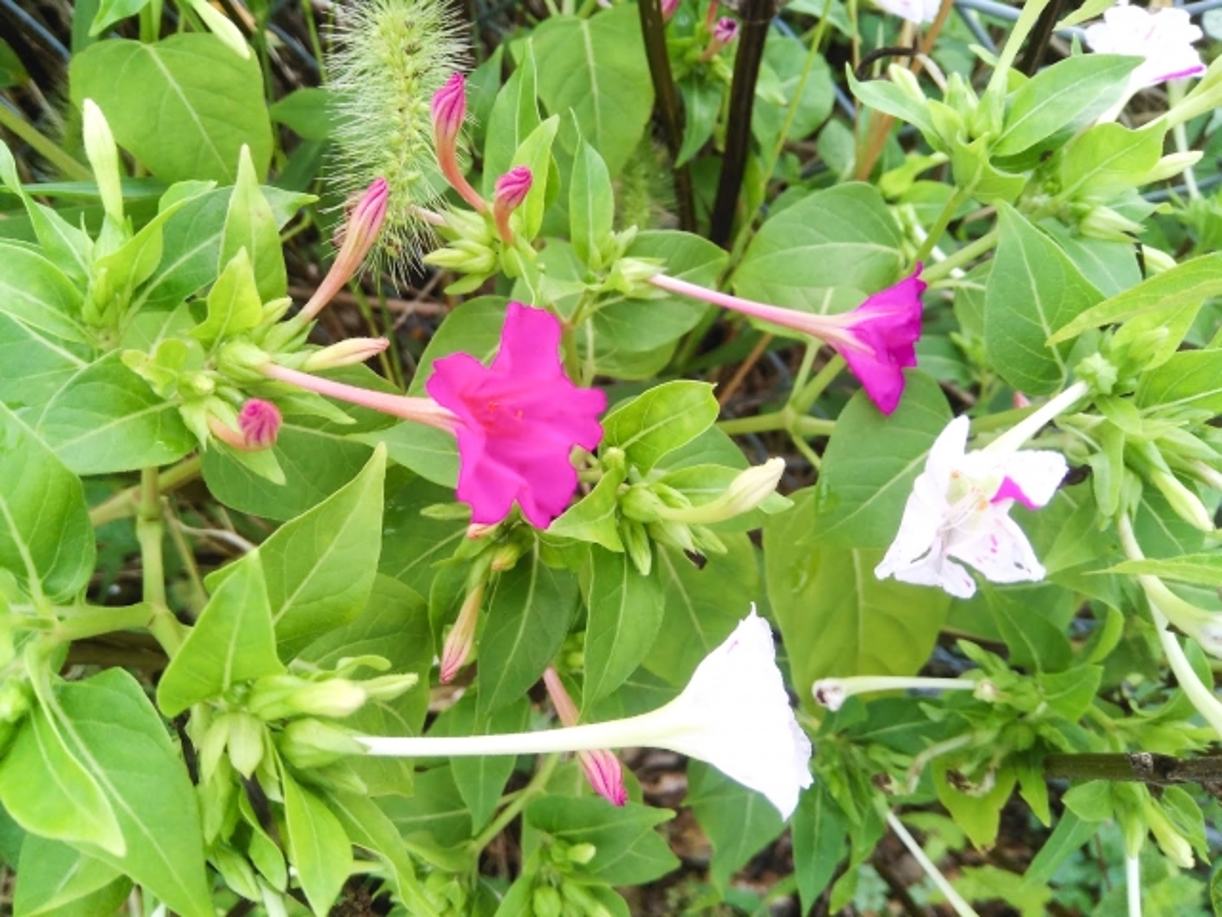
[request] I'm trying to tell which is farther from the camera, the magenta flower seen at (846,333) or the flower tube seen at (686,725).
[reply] the magenta flower
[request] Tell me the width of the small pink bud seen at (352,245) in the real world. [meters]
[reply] 0.003m
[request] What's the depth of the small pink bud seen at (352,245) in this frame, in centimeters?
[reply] 16.5cm
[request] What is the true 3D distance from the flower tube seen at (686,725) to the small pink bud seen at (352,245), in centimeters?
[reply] 6.8cm
